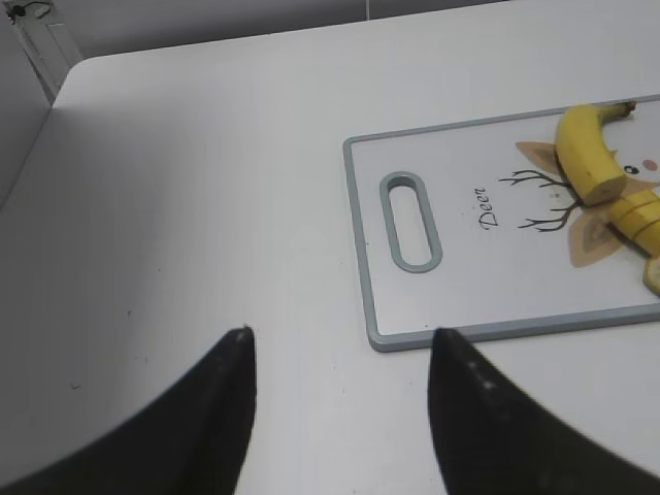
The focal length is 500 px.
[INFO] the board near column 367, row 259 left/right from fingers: 2.3 cm right.
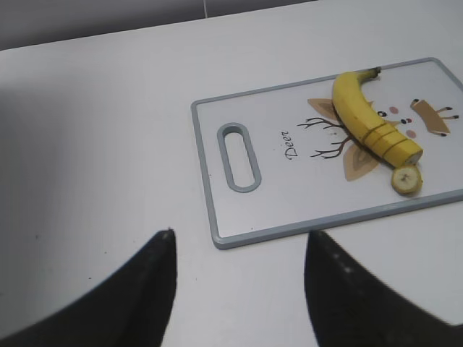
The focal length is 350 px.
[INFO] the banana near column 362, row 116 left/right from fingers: 14.2 cm right.
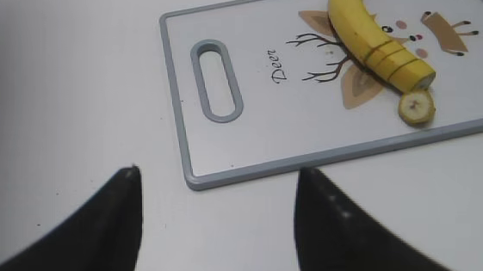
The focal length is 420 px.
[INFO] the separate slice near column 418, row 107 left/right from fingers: 17.8 cm right.
